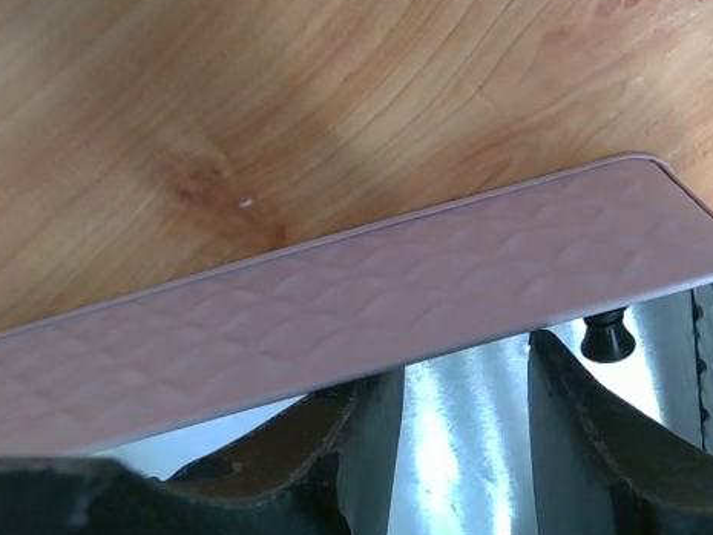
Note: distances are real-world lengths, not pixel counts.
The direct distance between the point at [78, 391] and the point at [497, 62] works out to 0.099 metres.
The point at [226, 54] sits 0.129 metres from the camera.
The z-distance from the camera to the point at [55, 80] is 0.132 metres.
